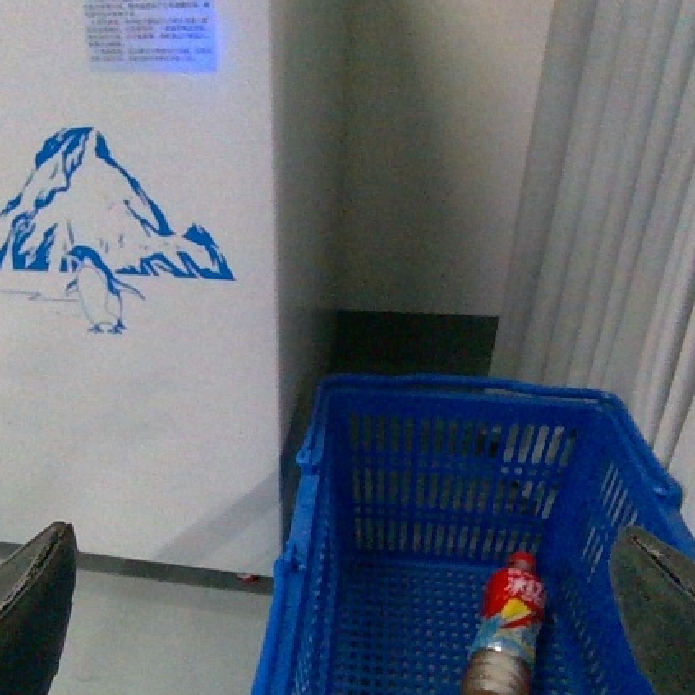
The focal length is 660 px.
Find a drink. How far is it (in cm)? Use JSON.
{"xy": [498, 681], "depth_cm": 61.1}
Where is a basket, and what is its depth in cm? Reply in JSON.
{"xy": [436, 475], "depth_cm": 73.2}
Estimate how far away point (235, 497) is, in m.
0.675
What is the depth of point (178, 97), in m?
0.475
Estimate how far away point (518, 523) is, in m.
0.748
